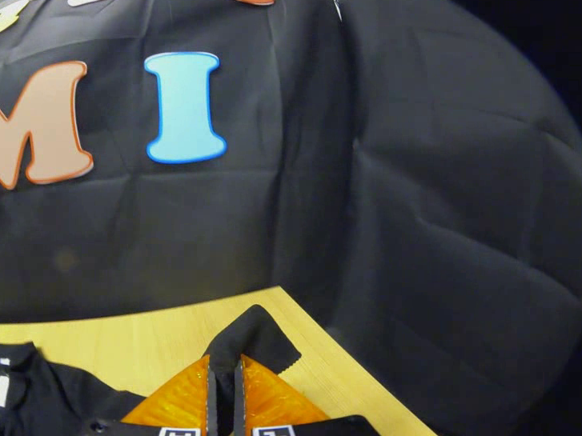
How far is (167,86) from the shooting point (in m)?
0.442

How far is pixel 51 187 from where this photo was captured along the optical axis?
35.0 centimetres

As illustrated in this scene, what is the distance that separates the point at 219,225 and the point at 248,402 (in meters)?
0.508

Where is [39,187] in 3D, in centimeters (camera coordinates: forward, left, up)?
(33.5, 46.5, 9.9)

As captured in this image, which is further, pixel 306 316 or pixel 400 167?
pixel 400 167

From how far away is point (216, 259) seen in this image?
1.872 ft

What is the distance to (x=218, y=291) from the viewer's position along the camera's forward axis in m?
0.589

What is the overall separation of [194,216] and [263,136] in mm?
256

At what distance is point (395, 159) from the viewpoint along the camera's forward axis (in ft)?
2.238

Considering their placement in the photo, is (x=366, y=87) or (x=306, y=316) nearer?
(x=306, y=316)

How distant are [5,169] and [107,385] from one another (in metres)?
0.511

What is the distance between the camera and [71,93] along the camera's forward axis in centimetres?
33.0

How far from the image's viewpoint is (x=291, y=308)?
0.523m

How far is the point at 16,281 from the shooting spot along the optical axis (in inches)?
12.44

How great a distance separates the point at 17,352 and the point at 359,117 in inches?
42.11

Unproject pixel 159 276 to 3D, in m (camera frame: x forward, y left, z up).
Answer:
(0.506, 0.281, -0.139)

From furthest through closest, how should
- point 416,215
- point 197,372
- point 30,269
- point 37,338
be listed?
point 416,215, point 30,269, point 37,338, point 197,372
